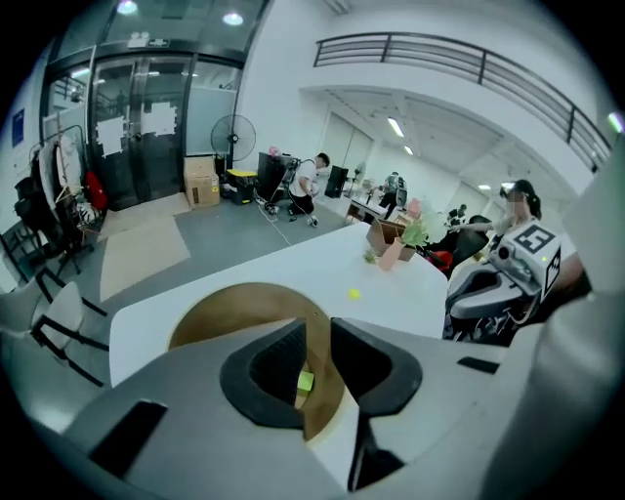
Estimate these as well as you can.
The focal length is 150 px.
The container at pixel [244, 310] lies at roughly 18 centimetres from the camera.
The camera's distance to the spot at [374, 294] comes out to 44 centimetres.
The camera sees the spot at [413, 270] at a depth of 61 centimetres.
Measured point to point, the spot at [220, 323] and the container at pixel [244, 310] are 4 centimetres apart.
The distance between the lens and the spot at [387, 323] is 36 centimetres.
